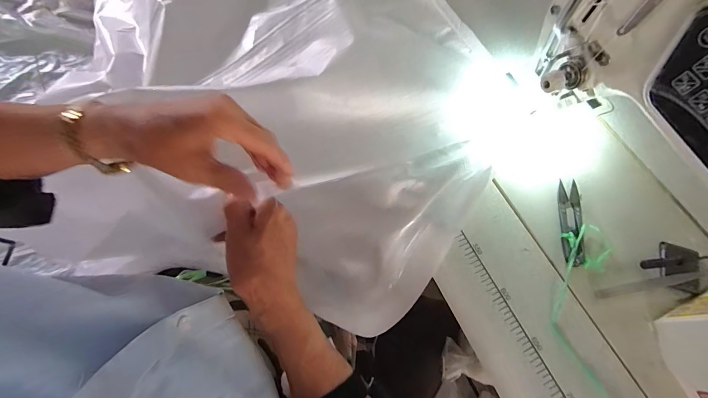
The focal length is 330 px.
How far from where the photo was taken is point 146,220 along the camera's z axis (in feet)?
1.544

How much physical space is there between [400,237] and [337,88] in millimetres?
176

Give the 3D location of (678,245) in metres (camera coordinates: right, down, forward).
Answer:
(0.337, 0.048, 0.340)

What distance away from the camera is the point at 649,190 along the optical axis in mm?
374

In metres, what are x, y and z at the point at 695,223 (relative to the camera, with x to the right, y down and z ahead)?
(0.371, 0.027, 0.356)

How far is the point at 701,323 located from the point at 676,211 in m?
0.145

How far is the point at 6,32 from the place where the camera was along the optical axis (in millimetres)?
1207

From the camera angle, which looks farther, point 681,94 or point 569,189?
point 569,189

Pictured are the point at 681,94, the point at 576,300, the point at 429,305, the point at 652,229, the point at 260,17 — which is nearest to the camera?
the point at 681,94

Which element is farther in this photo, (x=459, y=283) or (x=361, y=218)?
(x=361, y=218)

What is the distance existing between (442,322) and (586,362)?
8.59 inches

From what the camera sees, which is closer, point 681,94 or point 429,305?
point 681,94

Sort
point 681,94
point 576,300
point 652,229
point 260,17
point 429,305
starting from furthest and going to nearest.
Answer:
point 429,305 → point 260,17 → point 652,229 → point 576,300 → point 681,94

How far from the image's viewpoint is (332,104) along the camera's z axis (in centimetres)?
35.1

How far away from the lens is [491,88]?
40.5 cm

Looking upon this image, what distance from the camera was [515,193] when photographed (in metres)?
0.375

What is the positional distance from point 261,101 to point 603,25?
30.2 centimetres

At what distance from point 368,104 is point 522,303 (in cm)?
25.7

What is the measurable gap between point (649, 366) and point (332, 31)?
0.463 m

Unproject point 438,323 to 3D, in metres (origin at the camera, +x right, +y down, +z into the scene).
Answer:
(0.129, 0.190, 0.496)

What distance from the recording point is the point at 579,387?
29.1 cm

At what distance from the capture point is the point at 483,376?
0.467 m

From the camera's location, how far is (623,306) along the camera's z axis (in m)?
0.317
